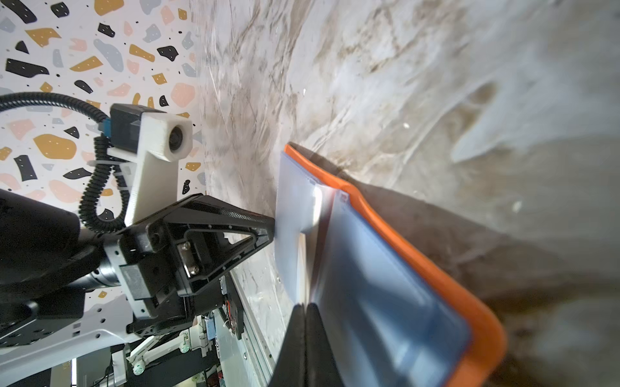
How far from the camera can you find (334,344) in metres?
0.105

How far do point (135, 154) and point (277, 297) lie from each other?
0.554ft

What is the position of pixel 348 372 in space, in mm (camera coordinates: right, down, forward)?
(18, 74, 95)

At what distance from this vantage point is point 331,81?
114 mm

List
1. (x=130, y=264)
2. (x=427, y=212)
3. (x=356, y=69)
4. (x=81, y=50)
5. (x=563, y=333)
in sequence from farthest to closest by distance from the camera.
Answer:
1. (x=81, y=50)
2. (x=130, y=264)
3. (x=356, y=69)
4. (x=427, y=212)
5. (x=563, y=333)

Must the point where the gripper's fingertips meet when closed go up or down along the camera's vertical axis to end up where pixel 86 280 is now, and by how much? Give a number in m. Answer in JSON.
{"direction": "down", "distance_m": 0.021}

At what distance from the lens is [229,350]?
53.5cm

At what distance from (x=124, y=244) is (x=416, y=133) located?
18.5cm

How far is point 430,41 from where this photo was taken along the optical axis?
0.233 ft

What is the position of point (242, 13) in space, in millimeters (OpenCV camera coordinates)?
(-63, -166, 215)

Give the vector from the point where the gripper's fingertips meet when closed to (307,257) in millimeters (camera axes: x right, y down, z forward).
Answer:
(2, -15, 32)

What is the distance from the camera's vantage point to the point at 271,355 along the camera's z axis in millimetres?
262

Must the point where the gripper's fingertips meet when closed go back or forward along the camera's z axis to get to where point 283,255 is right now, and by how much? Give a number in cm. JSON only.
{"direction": "forward", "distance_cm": 7.0}

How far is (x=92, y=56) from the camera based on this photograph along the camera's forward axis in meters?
0.483

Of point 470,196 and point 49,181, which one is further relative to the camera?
point 49,181

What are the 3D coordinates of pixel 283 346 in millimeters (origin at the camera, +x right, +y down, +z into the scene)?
(-7, 46, 70)

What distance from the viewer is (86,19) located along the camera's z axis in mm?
464

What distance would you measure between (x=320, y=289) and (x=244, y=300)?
27.9cm

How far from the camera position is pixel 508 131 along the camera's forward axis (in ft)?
0.188

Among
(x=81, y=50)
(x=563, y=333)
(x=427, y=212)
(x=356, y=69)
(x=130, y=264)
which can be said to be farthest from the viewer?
(x=81, y=50)

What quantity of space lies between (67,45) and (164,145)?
1.863 ft

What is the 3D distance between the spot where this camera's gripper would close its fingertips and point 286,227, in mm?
67

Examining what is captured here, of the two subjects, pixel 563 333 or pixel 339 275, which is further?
pixel 339 275

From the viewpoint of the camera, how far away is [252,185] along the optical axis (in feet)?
0.813

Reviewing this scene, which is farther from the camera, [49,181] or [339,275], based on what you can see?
[49,181]

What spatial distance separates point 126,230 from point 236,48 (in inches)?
8.04
